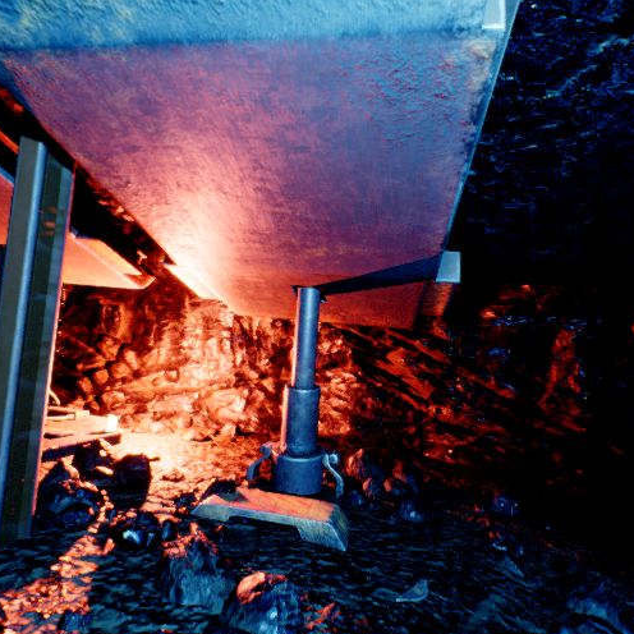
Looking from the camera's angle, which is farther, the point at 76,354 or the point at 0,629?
the point at 76,354

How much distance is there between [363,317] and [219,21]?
2.43 metres

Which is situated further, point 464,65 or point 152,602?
point 152,602

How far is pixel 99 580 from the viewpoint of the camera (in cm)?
165

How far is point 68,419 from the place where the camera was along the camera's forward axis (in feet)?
13.4

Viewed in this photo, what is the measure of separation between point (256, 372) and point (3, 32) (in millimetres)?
4379

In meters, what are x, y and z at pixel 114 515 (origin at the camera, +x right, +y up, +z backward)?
(-1.05, -1.03, -2.18)

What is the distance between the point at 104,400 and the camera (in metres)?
5.19

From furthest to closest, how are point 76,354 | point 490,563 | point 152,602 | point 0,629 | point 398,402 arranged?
point 76,354, point 398,402, point 490,563, point 152,602, point 0,629

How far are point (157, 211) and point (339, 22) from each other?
1.40m

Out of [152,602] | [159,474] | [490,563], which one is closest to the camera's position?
[152,602]

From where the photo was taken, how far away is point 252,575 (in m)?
1.65

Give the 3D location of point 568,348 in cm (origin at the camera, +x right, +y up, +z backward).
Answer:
(283, -35, -458)

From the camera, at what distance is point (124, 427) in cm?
454

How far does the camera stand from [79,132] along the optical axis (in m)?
1.64

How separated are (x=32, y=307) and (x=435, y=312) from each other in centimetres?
246

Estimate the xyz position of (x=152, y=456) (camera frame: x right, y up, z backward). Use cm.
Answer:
(-131, -112, -333)

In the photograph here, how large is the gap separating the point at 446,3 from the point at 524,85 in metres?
0.63

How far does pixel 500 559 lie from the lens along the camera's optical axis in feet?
7.39

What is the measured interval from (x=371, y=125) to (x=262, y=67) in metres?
0.40

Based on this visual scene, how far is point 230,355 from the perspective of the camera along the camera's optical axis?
5.31 m

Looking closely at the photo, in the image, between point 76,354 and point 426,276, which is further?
point 76,354

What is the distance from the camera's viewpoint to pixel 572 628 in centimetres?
177
